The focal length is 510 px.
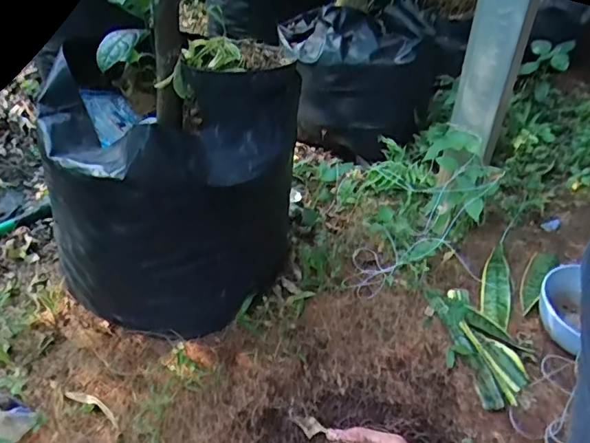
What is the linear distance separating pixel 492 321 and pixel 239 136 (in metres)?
0.442

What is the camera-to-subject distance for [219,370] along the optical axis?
0.679m

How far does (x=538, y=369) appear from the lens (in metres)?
0.701

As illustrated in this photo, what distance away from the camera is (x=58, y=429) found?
596 millimetres

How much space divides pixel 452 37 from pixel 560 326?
0.986 meters

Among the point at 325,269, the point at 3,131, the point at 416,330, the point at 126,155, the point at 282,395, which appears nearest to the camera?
the point at 126,155

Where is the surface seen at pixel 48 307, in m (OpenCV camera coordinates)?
(-0.362, 0.127, 0.749)

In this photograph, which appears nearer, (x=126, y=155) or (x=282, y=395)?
(x=126, y=155)

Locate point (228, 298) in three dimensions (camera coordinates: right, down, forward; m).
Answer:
(-0.092, 0.107, 0.706)

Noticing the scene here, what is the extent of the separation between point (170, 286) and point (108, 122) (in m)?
0.260

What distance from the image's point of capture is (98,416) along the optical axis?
0.619 metres

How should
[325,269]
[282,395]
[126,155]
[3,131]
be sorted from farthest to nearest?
[3,131] > [325,269] > [282,395] > [126,155]

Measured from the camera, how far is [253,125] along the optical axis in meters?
0.622

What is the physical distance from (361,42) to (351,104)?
5.05 inches

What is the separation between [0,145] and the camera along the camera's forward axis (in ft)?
3.713

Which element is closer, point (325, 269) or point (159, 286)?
point (159, 286)

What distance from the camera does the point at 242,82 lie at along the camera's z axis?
1.957 ft

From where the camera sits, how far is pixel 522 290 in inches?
31.23

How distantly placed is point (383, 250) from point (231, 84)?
0.408 m

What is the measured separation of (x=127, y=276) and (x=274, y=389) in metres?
0.241

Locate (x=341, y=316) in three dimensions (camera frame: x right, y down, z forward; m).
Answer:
(0.067, 0.137, 0.740)

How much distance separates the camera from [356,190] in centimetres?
101.6
